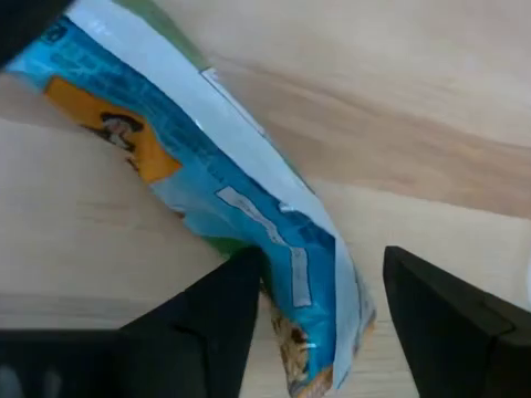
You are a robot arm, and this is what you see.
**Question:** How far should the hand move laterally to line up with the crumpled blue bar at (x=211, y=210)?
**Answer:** Left: 31 millimetres.

